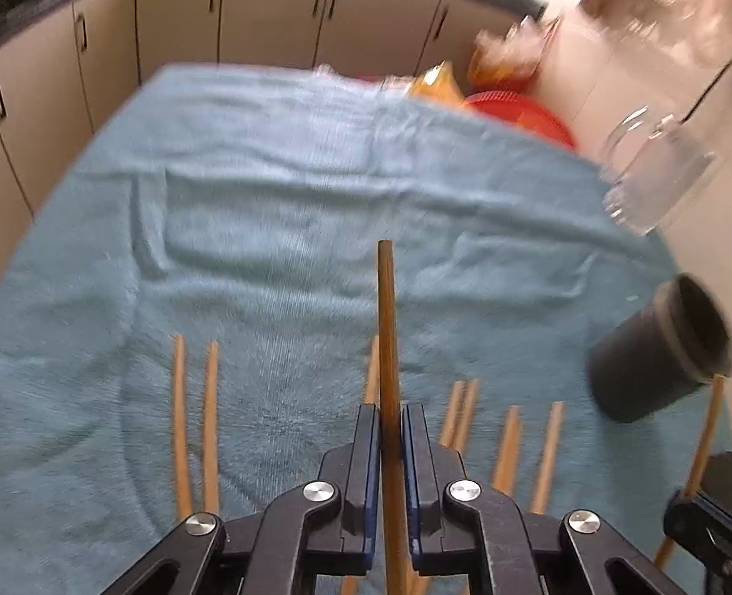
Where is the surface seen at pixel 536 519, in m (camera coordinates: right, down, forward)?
(0.037, 0.049, 0.068)

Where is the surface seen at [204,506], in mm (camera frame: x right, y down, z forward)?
(-82, 102, 158)

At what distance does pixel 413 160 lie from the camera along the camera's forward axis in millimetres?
350

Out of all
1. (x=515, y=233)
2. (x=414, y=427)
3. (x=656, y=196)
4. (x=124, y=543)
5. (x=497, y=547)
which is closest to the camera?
(x=497, y=547)

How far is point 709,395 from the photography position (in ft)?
0.908

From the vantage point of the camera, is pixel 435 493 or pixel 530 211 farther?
pixel 530 211

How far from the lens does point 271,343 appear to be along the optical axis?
8.61 inches

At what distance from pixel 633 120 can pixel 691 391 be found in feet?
1.048

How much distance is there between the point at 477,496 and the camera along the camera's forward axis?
0.240 ft

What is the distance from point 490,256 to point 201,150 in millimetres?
264

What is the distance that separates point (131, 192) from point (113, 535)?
24.3 centimetres

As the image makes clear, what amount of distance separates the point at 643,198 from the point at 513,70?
81.7 centimetres

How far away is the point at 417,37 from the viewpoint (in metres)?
1.085

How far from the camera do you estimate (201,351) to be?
206mm

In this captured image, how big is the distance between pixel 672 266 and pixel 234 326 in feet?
1.653

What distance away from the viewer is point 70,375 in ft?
0.574

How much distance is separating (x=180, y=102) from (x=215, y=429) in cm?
34.0

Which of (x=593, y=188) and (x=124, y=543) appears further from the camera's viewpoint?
(x=593, y=188)

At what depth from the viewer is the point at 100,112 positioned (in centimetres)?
98.2

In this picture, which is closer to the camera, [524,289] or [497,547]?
[497,547]

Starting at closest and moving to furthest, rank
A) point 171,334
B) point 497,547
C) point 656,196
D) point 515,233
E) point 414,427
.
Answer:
point 497,547, point 414,427, point 171,334, point 515,233, point 656,196

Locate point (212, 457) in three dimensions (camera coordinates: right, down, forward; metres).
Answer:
(-0.079, 0.080, 0.172)

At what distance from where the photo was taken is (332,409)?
20.5cm
